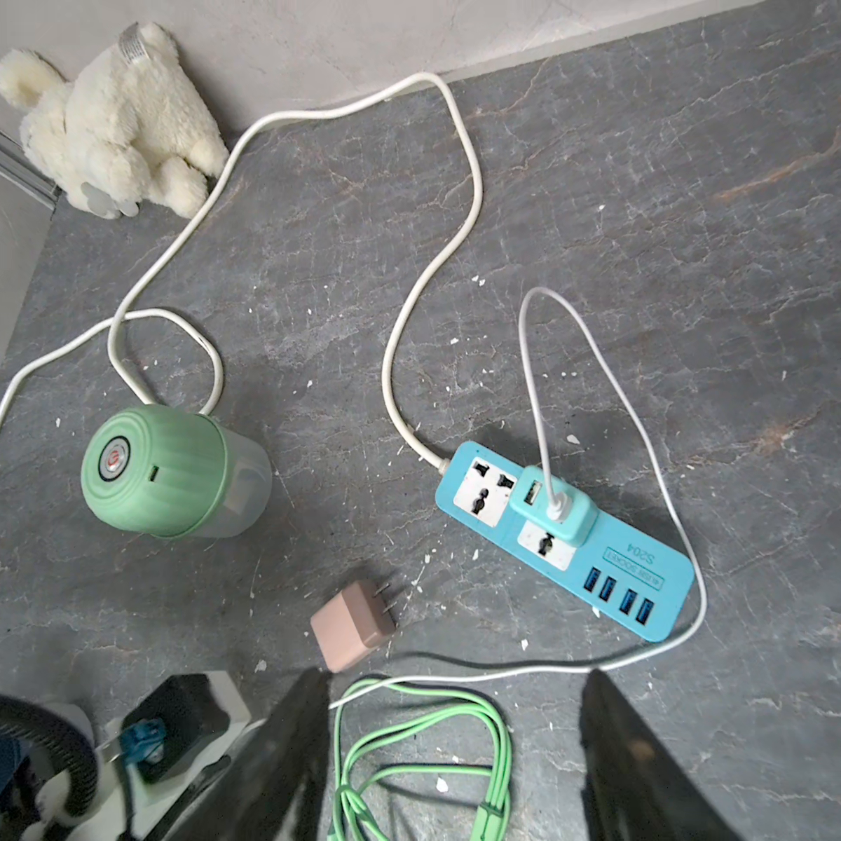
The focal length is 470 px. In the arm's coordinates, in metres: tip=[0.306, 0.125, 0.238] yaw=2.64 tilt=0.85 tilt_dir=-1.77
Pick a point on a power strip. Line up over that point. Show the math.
Power strip: at (625, 576)
Spot straight below the gripper: (574, 629)
Error right in the picture ≈ 0.033 m
Error up in the picture ≈ 0.029 m
Picture right, in the arm's axes = (cos(yaw), sin(yaw)) = (cos(2.64), sin(2.64)) = (-0.877, 0.481)
Picture up, in the arm's axes = (-sin(yaw), cos(yaw)) = (-0.481, -0.877)
Move = error right * picture right + error up * picture up = 0.033 * (-0.877, 0.481) + 0.029 * (-0.481, -0.877) = (-0.043, -0.010) m
Target = tip + move = (0.306, 0.125) + (-0.043, -0.010) = (0.263, 0.115) m
Length of the move = sqrt((-0.043)^2 + (-0.010)^2) = 0.044 m
Lined up already (within 0.02 m)? 0.044 >= 0.02, so no
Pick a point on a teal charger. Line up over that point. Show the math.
Teal charger: at (562, 510)
Spot straight below the gripper: (574, 629)
Error right in the picture ≈ 0.006 m, after correcting for the viewing angle (in raw pixels, the point is left of the landing spot)
Error up in the picture ≈ 0.055 m
Picture right, in the arm's axes = (cos(yaw), sin(yaw)) = (cos(2.64), sin(2.64)) = (-0.877, 0.481)
Picture up, in the arm's axes = (-sin(yaw), cos(yaw)) = (-0.481, -0.877)
Move = error right * picture right + error up * picture up = 0.006 * (-0.877, 0.481) + 0.055 * (-0.481, -0.877) = (-0.032, -0.045) m
Target = tip + move = (0.306, 0.125) + (-0.032, -0.045) = (0.274, 0.080) m
Length of the move = sqrt((-0.032)^2 + (-0.045)^2) = 0.055 m
Lined up already (within 0.02 m)? 0.055 >= 0.02, so no
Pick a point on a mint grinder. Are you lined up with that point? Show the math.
Mint grinder: at (153, 473)
Spot straight below the gripper: (574, 629)
Error right in the picture ≈ -0.248 m
Error up in the picture ≈ 0.084 m
Picture right, in the arm's axes = (cos(yaw), sin(yaw)) = (cos(2.64), sin(2.64)) = (-0.877, 0.481)
Picture up, in the arm's axes = (-sin(yaw), cos(yaw)) = (-0.481, -0.877)
Move = error right * picture right + error up * picture up = -0.248 * (-0.877, 0.481) + 0.084 * (-0.481, -0.877) = (0.177, -0.193) m
Target = tip + move = (0.306, 0.125) + (0.177, -0.193) = (0.483, -0.068) m
Length of the move = sqrt(0.177^2 + (-0.193)^2) = 0.262 m
Lined up (within 0.02 m)? 0.262 >= 0.02, so no
